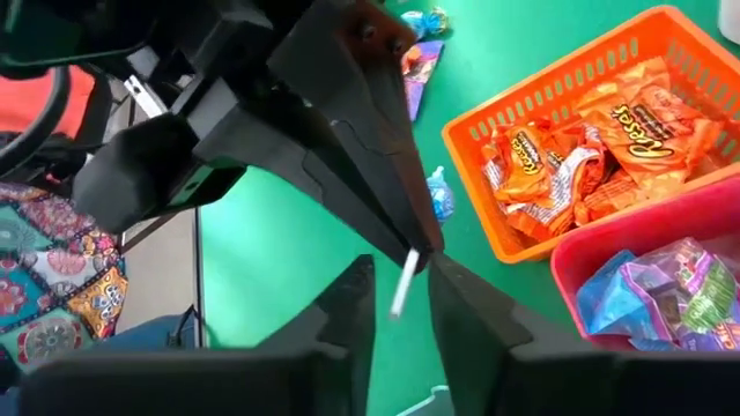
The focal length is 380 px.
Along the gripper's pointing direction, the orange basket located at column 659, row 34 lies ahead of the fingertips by 15.5 cm.
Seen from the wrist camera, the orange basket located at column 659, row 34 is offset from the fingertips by 16.7 cm to the right.
